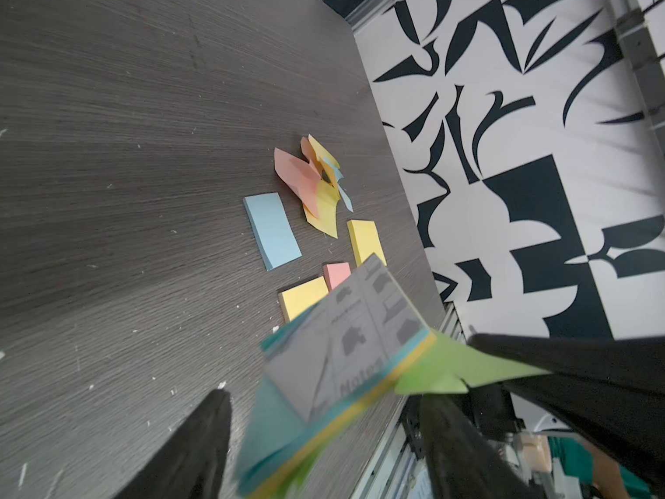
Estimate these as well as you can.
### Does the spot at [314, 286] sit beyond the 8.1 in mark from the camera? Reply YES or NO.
YES

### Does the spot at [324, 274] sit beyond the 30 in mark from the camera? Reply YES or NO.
NO

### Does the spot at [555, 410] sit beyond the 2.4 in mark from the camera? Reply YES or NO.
YES

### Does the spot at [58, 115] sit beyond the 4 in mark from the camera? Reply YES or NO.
YES

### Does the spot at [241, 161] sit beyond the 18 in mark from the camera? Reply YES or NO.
NO

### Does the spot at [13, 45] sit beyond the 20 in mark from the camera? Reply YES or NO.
NO

